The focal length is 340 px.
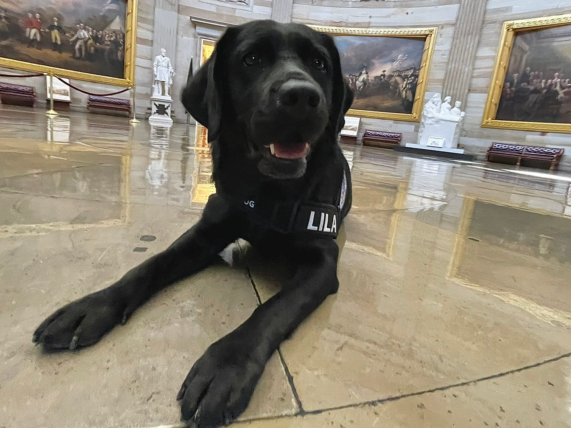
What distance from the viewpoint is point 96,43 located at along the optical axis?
11.5 m

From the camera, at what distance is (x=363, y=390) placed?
0.77 meters

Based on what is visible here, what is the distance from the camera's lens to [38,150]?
126 inches

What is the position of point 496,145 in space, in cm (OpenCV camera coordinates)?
(725, -239, 1156)

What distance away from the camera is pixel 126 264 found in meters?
1.19

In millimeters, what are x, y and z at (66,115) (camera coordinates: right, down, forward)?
(-6584, -2973, 9837)

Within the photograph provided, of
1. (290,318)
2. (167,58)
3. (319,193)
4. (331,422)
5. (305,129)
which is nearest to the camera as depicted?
(331,422)

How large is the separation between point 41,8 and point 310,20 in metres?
9.80

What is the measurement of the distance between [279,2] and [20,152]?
1380 centimetres

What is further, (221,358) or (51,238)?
(51,238)

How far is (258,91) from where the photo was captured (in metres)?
1.30

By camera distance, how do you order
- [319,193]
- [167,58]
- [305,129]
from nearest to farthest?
1. [305,129]
2. [319,193]
3. [167,58]

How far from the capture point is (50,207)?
167 centimetres

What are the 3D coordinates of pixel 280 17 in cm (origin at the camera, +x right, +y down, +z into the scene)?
(-20, -842, 1382)

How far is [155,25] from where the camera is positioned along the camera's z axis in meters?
12.4

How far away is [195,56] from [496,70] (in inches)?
440

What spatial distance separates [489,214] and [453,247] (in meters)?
1.19

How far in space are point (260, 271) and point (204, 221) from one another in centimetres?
29

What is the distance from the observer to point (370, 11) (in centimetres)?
1315

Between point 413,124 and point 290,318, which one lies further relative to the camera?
point 413,124

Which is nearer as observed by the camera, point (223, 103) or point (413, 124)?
point (223, 103)

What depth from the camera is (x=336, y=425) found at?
676 mm

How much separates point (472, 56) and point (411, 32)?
7.99ft
